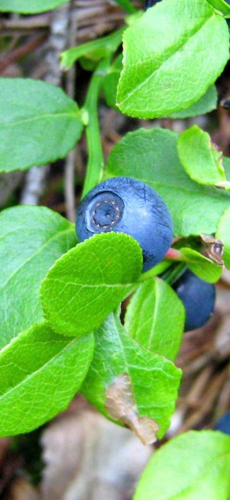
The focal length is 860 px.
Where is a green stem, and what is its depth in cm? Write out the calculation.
Position in the image: (94, 129)
Edges: (82, 197), (103, 59)
Span in the image = √((103 - 82)² + (197 - 59)²) = 140 px
Physical span ≈ 1.3 cm
Depth = focal length × physical span / span in the image = 860 × 1.3 / 140 = 8.0 cm
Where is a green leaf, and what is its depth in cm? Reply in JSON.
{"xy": [130, 382], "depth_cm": 6.5}
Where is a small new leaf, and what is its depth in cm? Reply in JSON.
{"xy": [91, 282], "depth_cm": 6.1}
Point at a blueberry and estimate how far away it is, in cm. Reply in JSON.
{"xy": [127, 216], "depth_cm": 6.3}
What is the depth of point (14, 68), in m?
0.110
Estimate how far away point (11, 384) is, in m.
0.062
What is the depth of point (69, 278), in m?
0.060
